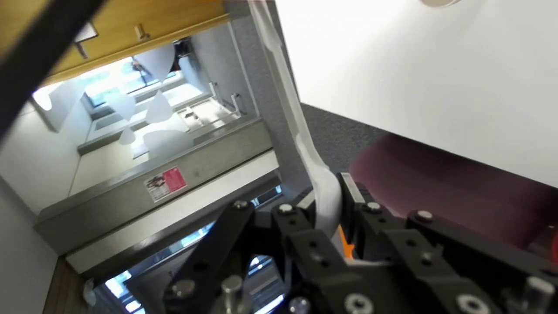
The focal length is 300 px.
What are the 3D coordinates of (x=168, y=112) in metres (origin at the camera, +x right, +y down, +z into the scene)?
(-1.268, -0.532, 3.584)

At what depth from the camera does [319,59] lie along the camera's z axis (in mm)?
821

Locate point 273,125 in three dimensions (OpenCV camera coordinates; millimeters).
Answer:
(-18, -396, 3784)

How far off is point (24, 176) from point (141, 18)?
7.124ft

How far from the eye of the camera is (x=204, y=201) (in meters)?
3.96

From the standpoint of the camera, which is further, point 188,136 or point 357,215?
point 188,136

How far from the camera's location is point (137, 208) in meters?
3.62

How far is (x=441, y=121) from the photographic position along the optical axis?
55.6 cm

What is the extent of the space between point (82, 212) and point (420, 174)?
3666 millimetres

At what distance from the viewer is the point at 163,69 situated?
3426mm

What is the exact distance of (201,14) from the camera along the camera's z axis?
3327 millimetres

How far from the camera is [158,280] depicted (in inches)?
170.71

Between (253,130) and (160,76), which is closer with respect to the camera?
(160,76)

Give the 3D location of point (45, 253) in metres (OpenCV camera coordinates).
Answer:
(-2.370, 1.002, 3.098)

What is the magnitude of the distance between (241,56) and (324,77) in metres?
3.03

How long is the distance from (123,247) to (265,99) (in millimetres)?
2513

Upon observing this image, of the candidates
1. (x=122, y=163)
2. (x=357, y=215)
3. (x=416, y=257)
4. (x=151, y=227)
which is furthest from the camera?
(x=122, y=163)

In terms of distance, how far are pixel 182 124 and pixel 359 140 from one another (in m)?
2.90

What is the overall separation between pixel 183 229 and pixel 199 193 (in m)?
0.61

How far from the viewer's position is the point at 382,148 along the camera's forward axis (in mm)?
892

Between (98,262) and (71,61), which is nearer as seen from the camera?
(71,61)

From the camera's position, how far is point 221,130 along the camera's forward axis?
13.303 ft

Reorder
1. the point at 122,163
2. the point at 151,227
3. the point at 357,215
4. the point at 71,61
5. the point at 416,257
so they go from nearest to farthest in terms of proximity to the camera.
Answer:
the point at 416,257, the point at 357,215, the point at 71,61, the point at 151,227, the point at 122,163
